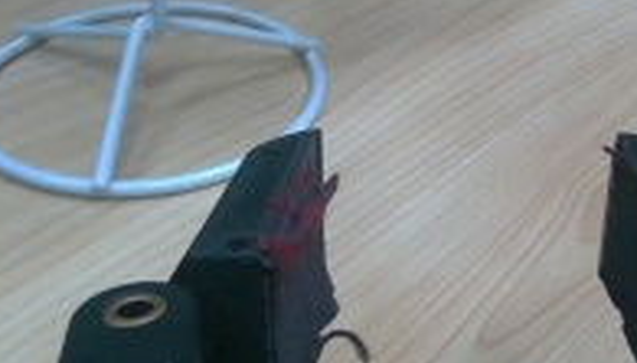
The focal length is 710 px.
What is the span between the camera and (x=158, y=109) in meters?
0.280

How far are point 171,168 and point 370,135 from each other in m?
0.073

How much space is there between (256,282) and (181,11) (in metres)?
0.284

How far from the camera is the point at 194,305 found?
0.241ft

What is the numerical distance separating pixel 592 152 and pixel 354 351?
0.425 ft

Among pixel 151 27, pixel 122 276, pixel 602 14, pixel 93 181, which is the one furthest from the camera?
pixel 602 14

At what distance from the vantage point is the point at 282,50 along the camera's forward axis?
0.316 m

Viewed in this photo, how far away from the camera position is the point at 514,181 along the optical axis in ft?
0.807

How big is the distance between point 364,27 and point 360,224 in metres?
0.136

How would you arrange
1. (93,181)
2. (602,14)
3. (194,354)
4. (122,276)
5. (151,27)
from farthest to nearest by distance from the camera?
(602,14)
(151,27)
(93,181)
(122,276)
(194,354)

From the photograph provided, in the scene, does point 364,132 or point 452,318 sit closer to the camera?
point 452,318

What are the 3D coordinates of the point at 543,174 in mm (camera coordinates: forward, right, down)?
(249, 82, -2)

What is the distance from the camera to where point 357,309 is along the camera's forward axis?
0.665ft

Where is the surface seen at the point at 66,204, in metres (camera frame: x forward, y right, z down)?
(0.238, -0.080, 0.007)

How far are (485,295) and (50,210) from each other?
13.9 cm

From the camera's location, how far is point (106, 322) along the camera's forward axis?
72 mm

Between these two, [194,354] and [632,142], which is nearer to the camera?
[194,354]

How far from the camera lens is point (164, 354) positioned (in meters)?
0.066

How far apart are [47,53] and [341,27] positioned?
5.02 inches

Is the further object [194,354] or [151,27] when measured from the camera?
[151,27]

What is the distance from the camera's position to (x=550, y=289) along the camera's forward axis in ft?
0.680

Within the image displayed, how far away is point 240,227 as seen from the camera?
0.082 metres

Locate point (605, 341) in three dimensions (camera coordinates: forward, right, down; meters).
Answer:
(0.192, 0.081, 0.045)
